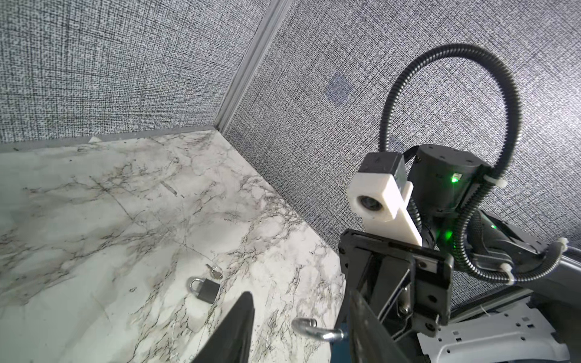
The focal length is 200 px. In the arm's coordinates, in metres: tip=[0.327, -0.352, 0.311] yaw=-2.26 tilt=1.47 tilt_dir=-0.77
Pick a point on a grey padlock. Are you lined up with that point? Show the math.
Grey padlock: at (206, 291)
Spot straight below the gripper: below the picture
Offset right in the picture: about 0.017 m
Offset up in the picture: about 0.149 m
Picture right, in the arm's axes = (cos(yaw), sin(yaw)) = (cos(-2.26), sin(-2.26)) = (-0.636, -0.772)
Picture up, in the arm's axes = (-sin(yaw), cos(yaw)) = (0.772, -0.636)
Move = offset right * picture right + offset up * picture up = 0.017 * (-0.636, -0.772) + 0.149 * (0.772, -0.636) = (0.104, -0.108) m
New position = tip + move = (0.327, -0.352) + (0.104, -0.108) = (0.431, -0.460) m
Length of the move = sqrt(0.104^2 + (-0.108)^2) = 0.150 m
Lined up (within 0.02 m)? 0.150 >= 0.02, so no
